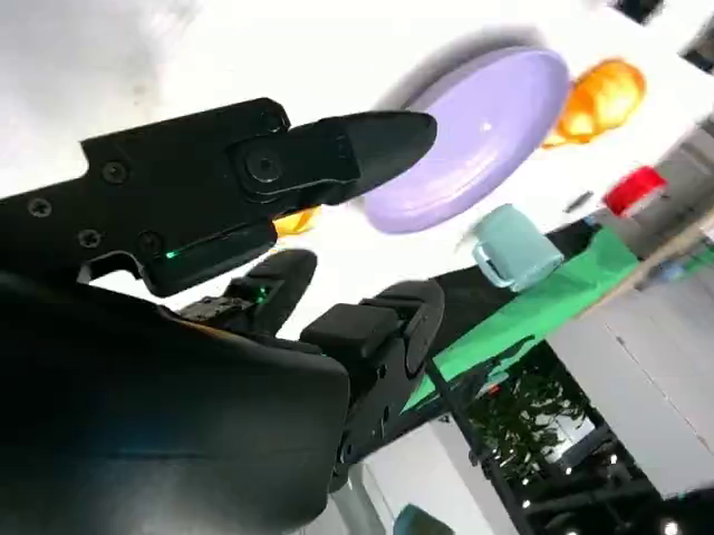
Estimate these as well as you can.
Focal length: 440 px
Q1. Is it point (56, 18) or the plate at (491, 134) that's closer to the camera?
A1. point (56, 18)

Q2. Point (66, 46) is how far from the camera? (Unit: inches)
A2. 6.8

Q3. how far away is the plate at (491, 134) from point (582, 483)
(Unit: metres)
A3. 4.905

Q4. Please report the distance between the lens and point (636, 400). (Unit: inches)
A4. 85.1

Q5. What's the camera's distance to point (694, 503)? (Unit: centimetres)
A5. 348.2

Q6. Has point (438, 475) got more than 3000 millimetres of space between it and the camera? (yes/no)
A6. No

